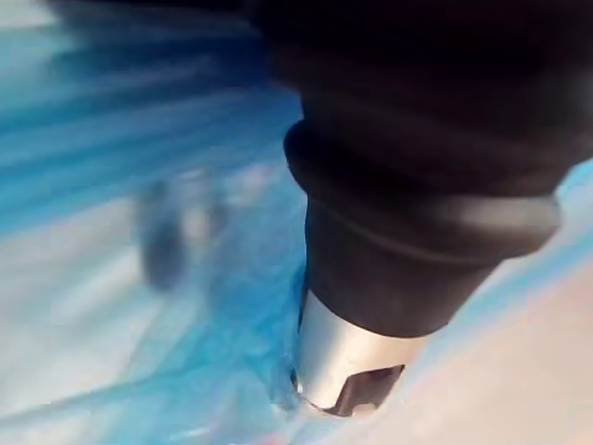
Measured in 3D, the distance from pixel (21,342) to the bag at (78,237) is 2 in.
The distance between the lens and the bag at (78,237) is 6 in.
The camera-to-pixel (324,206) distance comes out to 4 in.
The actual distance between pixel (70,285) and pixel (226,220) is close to 3 in.
